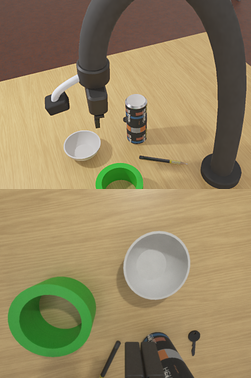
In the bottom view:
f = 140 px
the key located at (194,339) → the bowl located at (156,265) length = 159 millimeters
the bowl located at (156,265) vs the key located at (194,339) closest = the bowl
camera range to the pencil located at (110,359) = 244 millimeters
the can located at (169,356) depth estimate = 188 millimeters
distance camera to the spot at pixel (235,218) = 214 millimeters
